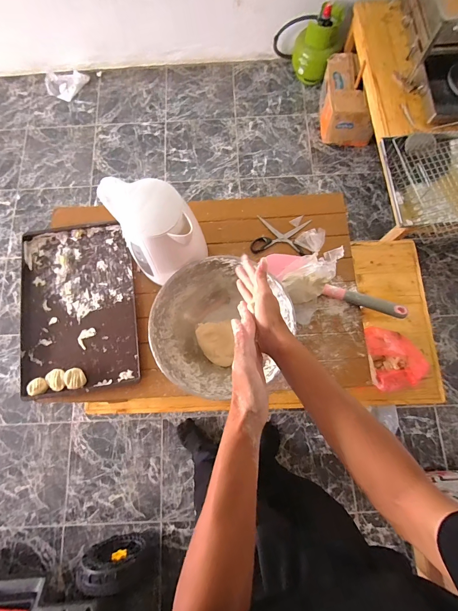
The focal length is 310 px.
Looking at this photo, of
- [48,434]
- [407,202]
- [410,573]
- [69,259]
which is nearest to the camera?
[410,573]

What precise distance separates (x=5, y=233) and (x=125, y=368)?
1.384 meters

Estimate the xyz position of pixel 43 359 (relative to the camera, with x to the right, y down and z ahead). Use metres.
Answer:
(-0.390, 0.114, 0.643)

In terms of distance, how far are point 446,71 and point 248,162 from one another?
2.813 ft

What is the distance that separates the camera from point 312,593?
45.1 cm

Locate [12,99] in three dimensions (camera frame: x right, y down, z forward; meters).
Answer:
(-1.213, -1.158, 1.721)

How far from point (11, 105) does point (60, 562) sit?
226.0 centimetres

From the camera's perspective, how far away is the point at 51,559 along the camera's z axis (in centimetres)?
120.9

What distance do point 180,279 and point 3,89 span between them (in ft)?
6.536

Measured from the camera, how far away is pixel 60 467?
1.290m

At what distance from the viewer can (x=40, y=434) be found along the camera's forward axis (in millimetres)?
1332

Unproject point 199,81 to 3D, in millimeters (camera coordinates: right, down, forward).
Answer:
(-165, -1253, 1712)

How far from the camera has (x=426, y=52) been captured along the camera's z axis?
45.34 inches

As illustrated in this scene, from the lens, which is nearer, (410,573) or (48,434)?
(410,573)

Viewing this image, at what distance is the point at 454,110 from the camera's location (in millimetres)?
1192

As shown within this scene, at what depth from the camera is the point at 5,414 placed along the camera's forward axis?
134.9 centimetres

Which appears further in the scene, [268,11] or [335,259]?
[268,11]

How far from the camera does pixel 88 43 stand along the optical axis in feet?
5.483

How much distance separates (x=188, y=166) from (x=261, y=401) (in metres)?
1.531

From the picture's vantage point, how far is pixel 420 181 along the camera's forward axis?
1.162 m

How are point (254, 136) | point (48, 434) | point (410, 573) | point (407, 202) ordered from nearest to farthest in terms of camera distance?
point (410, 573)
point (407, 202)
point (48, 434)
point (254, 136)

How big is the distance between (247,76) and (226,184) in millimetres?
661
